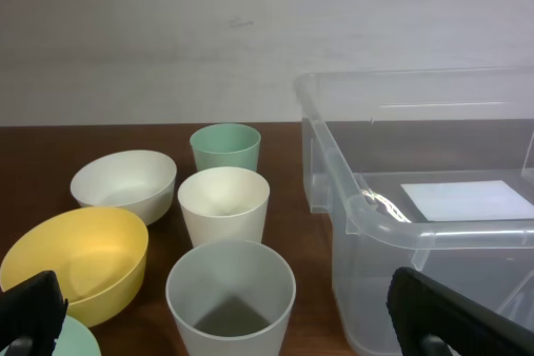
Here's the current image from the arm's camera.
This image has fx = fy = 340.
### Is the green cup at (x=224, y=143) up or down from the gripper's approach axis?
down

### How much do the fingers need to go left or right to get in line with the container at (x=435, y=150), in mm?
257 millimetres to the right

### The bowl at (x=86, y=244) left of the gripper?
yes

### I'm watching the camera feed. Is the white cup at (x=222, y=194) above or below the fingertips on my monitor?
above

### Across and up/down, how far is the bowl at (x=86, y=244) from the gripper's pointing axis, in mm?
144 millimetres to the left / 148 millimetres down

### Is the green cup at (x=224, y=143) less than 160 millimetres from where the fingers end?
no

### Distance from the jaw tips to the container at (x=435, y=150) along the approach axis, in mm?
~322 millimetres

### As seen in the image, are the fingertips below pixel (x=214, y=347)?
no

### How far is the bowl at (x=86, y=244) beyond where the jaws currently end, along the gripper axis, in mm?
~202 millimetres

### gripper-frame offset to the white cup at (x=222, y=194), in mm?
7 millimetres to the left / 97 millimetres down / 215 millimetres forward

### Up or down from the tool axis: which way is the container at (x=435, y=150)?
down

